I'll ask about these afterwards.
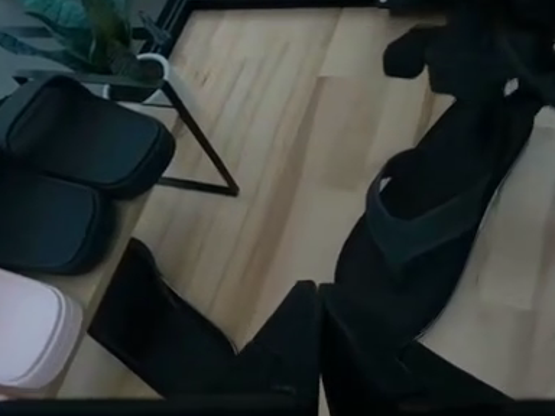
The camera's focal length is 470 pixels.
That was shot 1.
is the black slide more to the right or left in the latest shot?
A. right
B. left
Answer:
B
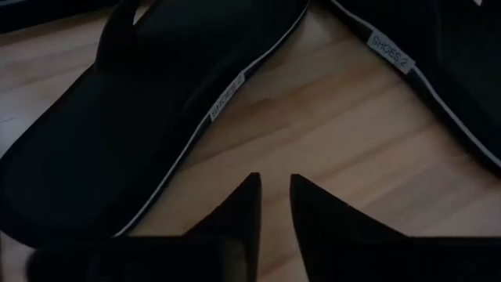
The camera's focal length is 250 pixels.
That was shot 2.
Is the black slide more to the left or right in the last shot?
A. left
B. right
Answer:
B
